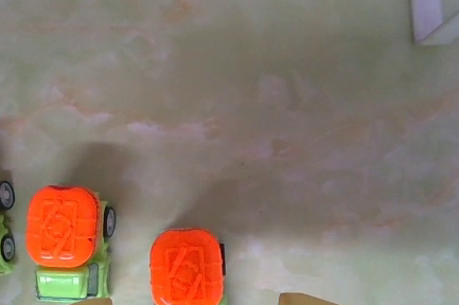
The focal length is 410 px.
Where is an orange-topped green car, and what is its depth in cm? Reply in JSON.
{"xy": [71, 225], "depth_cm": 14.6}
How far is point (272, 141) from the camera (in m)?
0.178
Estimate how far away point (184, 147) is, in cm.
18.1
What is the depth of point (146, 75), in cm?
18.6
